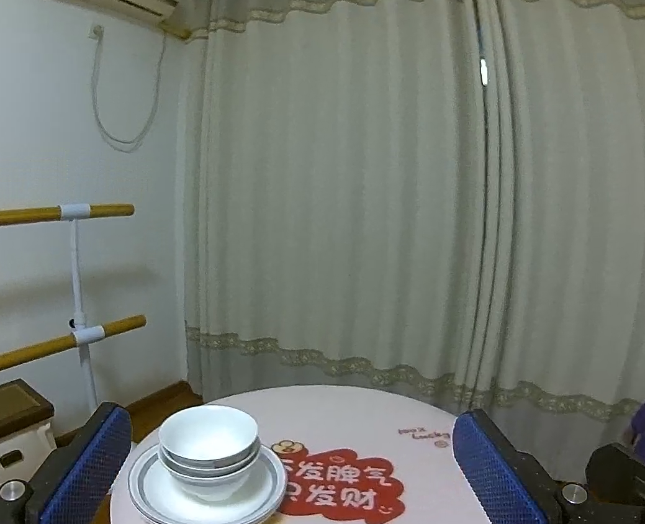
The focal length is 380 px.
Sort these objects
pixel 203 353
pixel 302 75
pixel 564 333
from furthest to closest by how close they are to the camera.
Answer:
pixel 203 353 → pixel 302 75 → pixel 564 333

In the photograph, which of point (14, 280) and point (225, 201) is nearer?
point (14, 280)

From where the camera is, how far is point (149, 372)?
1.959m

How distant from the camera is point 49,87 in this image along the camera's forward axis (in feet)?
4.193

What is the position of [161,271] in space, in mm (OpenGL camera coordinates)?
(-860, -41, -2012)

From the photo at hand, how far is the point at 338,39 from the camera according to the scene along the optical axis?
145.2cm

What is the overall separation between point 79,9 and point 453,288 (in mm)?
2003

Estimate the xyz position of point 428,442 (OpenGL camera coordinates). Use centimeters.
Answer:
(16.3, -26.6, -54.0)

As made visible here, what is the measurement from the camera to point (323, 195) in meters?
1.621

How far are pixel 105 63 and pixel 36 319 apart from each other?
1.188 metres

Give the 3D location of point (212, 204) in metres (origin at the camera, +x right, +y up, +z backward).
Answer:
(-0.522, 0.281, -1.852)

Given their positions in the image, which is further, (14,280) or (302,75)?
(302,75)

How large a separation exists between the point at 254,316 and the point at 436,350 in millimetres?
864

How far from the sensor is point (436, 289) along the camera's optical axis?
1.421 meters

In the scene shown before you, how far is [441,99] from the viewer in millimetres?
1295

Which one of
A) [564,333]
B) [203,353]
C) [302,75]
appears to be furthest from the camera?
[203,353]

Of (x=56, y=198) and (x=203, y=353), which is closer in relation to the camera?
(x=56, y=198)

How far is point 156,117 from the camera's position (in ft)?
5.984

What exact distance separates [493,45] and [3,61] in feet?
5.908

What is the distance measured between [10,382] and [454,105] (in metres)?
1.982

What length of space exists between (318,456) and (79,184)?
159.1cm

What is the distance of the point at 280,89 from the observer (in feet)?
5.325

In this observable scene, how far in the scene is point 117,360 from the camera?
1.771m
